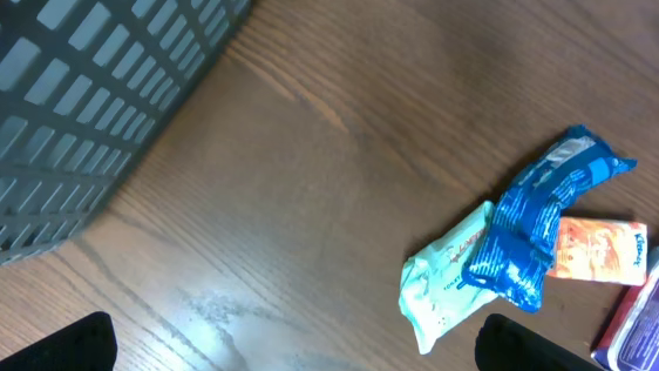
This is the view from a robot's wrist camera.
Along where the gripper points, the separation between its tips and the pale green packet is 0.185m.
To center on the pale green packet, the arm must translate right.
